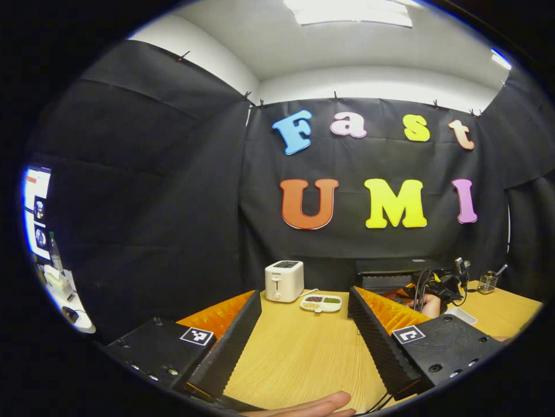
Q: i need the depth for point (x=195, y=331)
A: 6.8 cm.
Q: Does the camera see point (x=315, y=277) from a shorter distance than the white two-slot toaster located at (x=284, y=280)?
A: No.
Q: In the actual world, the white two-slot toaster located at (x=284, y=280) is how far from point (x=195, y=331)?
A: 58.7 cm.
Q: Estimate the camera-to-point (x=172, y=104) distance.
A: 61.2 cm.
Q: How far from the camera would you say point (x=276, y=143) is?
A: 105.4 cm.
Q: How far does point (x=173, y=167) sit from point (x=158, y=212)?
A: 21.6 cm.
